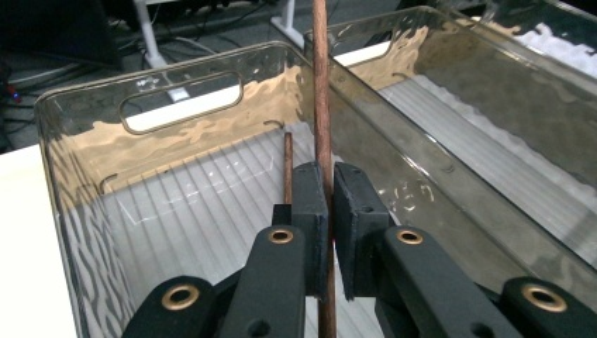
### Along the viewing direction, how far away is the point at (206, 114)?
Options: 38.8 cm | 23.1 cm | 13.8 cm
23.1 cm

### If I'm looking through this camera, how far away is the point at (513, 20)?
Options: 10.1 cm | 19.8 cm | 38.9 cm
38.9 cm

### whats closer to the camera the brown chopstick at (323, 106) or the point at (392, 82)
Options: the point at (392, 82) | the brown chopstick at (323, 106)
the brown chopstick at (323, 106)

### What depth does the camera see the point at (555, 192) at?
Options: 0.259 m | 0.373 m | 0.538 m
0.259 m

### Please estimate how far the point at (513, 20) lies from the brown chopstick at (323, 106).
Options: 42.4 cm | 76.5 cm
42.4 cm

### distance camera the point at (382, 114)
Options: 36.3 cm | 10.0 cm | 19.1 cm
19.1 cm

